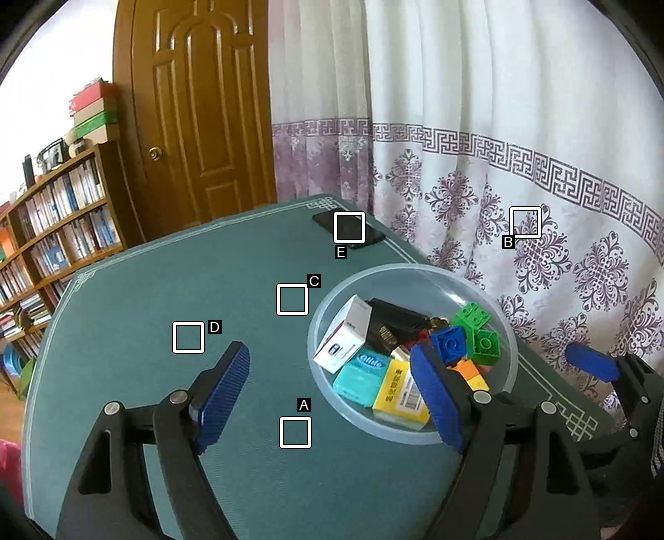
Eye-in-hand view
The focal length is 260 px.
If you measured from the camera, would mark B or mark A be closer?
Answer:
Mark A
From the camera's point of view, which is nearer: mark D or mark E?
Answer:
Mark D
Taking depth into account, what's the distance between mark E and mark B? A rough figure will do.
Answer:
0.33 m
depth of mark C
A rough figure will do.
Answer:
0.35 m
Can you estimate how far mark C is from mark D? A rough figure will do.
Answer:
0.15 m
